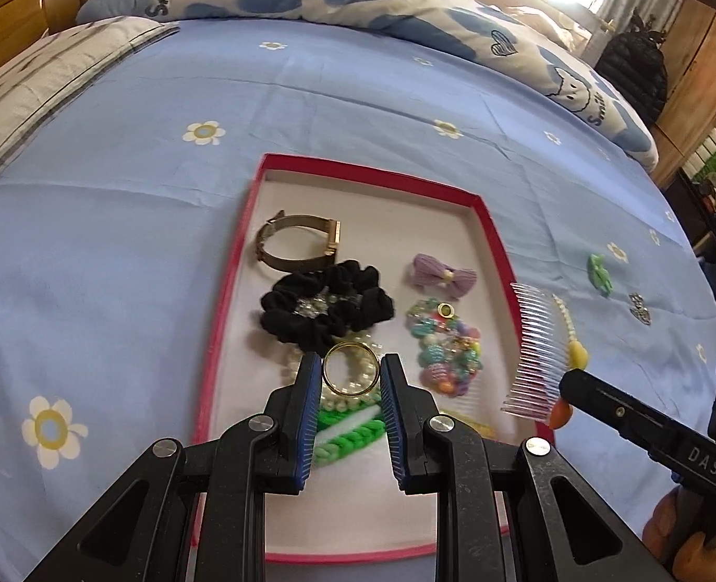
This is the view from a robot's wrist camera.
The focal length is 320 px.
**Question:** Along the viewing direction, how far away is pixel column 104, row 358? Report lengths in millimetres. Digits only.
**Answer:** 151

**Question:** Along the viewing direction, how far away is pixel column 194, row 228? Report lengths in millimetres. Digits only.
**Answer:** 221

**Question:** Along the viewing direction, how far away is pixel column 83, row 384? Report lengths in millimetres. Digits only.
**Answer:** 137

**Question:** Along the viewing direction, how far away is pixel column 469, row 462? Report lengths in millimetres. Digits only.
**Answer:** 65

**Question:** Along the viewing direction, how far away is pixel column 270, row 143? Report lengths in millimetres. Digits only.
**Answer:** 296

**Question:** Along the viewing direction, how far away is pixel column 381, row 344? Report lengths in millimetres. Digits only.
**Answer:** 212

